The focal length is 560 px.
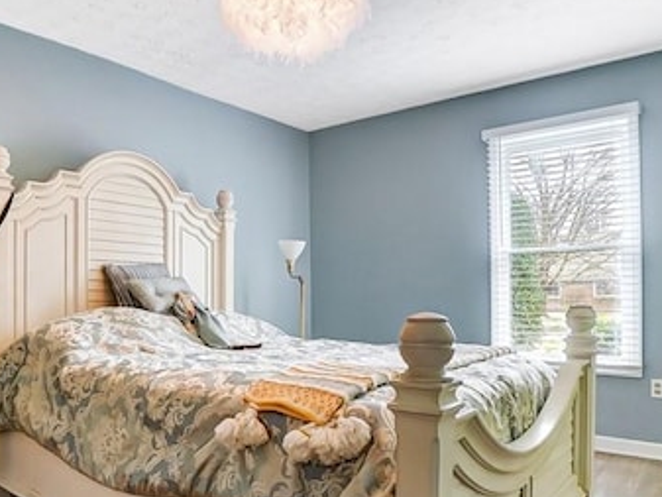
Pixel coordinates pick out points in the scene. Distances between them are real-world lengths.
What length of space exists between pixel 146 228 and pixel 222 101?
1.35 m

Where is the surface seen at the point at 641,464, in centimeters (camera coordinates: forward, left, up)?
(336, -177, -127)

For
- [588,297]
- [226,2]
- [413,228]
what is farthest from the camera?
[413,228]

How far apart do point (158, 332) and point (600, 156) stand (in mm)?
2948

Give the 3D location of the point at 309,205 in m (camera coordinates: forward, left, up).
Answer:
(5.06, 0.22, 0.36)

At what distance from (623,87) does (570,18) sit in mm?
826

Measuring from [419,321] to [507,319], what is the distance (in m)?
3.04

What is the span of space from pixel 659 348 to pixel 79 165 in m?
3.59

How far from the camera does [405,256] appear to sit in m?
4.50

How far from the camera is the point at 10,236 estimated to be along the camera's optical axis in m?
2.61

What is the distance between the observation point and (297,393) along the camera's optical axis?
55.4 inches

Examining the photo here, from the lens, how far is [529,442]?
5.77ft

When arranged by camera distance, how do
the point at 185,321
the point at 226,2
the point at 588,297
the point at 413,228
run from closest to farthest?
the point at 226,2 < the point at 185,321 < the point at 588,297 < the point at 413,228

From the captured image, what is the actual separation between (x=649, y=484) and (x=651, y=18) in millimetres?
2415

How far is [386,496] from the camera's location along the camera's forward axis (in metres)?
1.19

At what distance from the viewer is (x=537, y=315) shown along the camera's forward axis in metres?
3.93

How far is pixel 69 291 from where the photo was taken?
285 cm

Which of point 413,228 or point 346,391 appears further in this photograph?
point 413,228

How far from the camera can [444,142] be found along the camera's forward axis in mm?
4409

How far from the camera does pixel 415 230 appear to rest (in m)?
4.48

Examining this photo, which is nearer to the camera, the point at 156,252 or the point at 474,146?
the point at 156,252

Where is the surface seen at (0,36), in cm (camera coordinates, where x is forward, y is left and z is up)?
(288, 174, 111)
